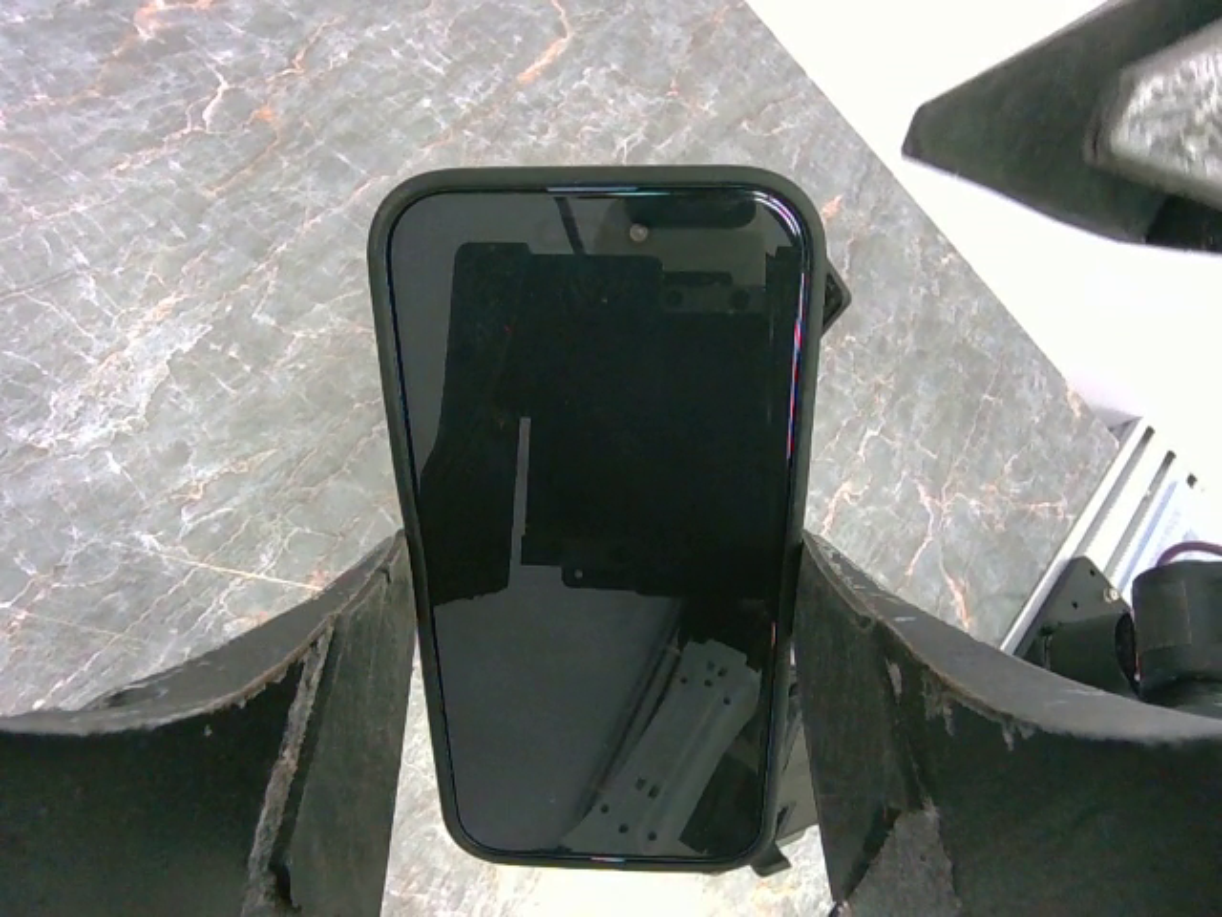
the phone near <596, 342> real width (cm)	7.4
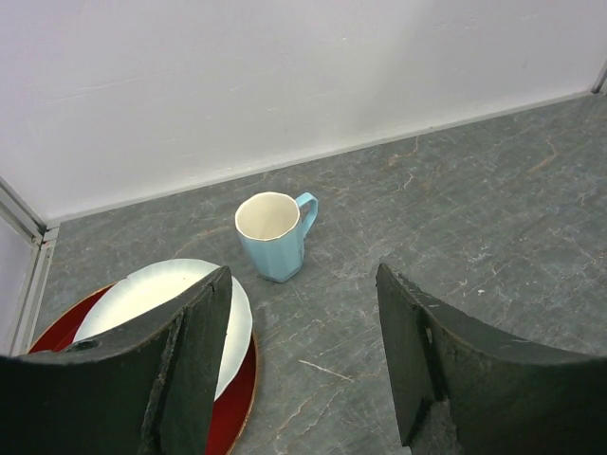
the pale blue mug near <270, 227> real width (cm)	8.4
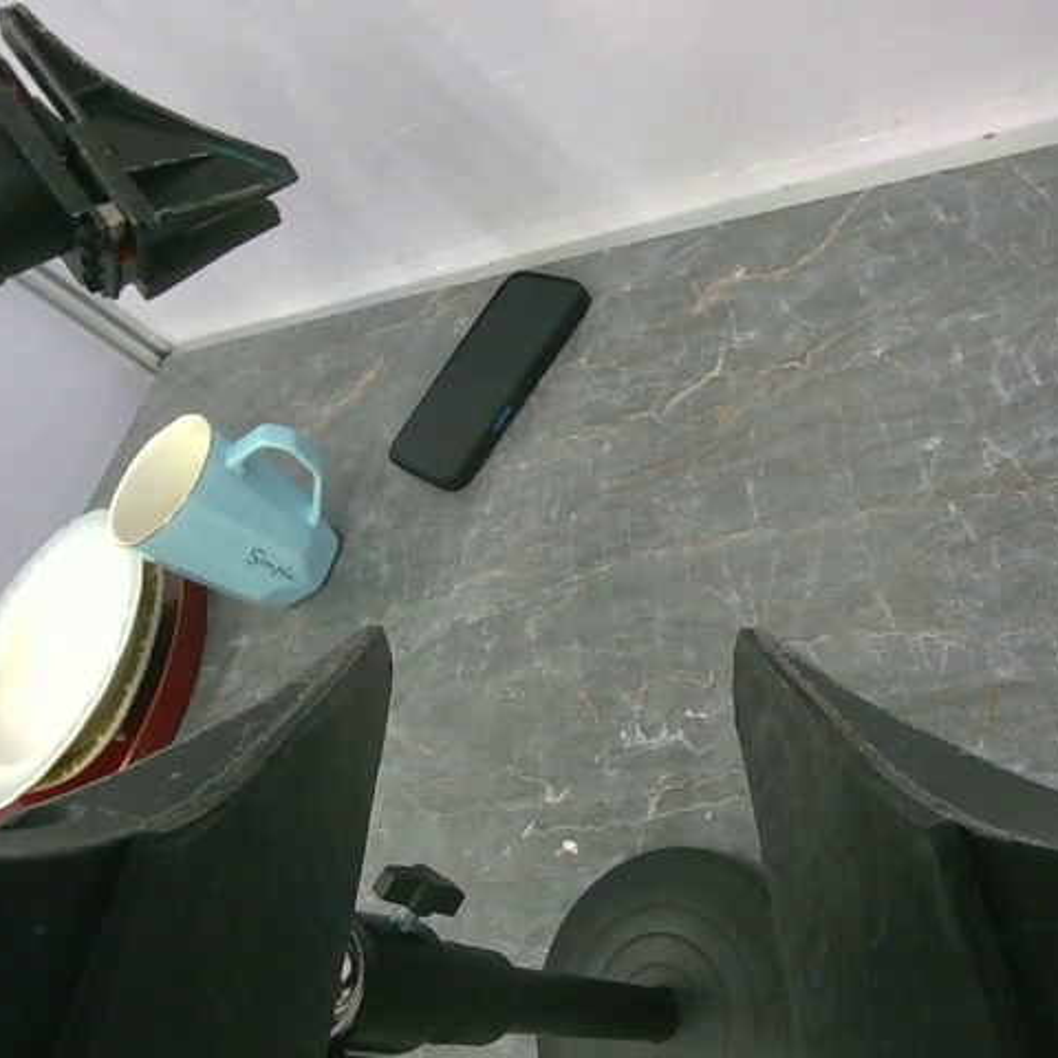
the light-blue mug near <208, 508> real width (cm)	12.6
